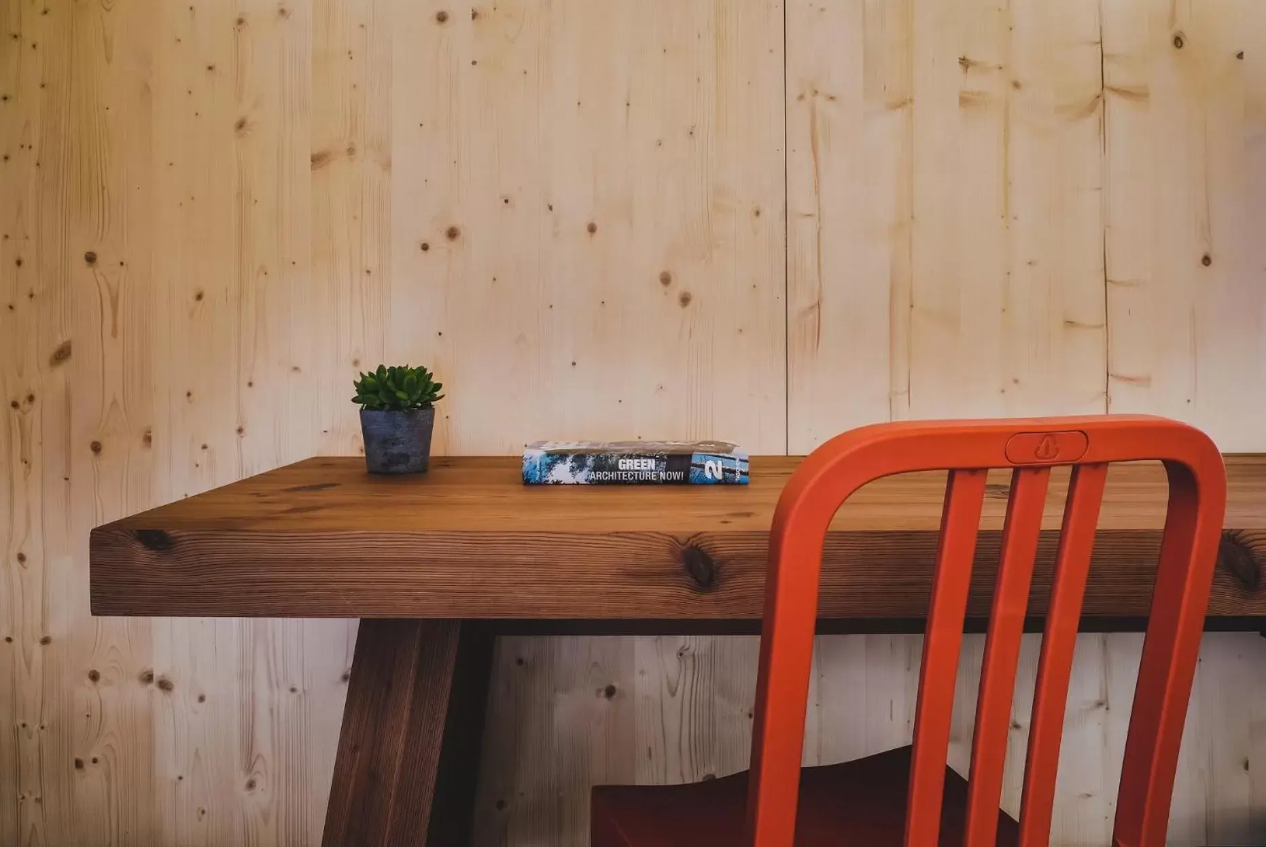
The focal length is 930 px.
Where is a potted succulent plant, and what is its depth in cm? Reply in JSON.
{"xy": [397, 418], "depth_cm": 106.6}
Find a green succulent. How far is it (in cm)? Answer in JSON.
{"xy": [397, 389], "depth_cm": 106.6}
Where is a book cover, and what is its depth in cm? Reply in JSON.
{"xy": [635, 463], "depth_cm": 99.0}
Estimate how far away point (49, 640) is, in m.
1.275
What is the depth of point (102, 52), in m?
1.265
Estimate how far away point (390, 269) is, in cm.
127.0
